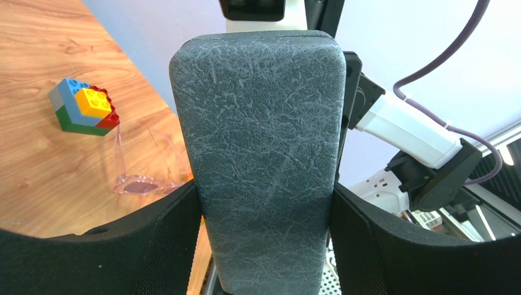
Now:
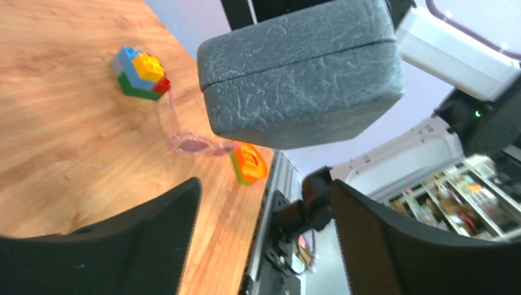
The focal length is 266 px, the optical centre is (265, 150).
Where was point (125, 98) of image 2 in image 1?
[63, 134]
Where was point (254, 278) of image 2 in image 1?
out of view
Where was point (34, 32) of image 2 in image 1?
out of view
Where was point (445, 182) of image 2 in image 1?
hidden
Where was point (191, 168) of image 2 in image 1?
hidden
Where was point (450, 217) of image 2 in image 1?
hidden
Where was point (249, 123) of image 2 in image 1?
moved
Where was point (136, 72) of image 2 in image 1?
[78, 108]
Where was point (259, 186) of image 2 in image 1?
hidden
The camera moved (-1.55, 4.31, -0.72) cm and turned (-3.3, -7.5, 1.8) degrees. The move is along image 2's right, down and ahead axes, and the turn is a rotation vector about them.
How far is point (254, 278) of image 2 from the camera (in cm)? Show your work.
Match in image 1: out of view, so can't triangulate
Depth by eye: about 39.2 cm
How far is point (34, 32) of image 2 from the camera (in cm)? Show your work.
Match in image 1: out of view, so can't triangulate
Depth by eye: about 32.5 cm
